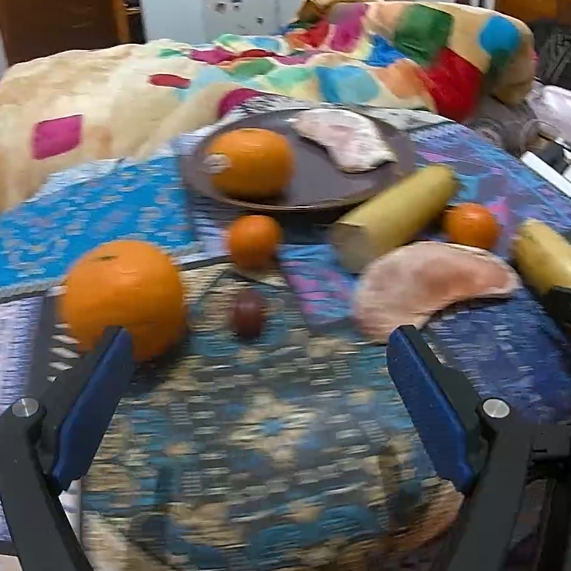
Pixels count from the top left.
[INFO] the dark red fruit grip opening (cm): 1.9
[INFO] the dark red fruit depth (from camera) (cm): 18.8
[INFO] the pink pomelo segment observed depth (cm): 31.4
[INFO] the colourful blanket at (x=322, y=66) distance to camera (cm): 67.5
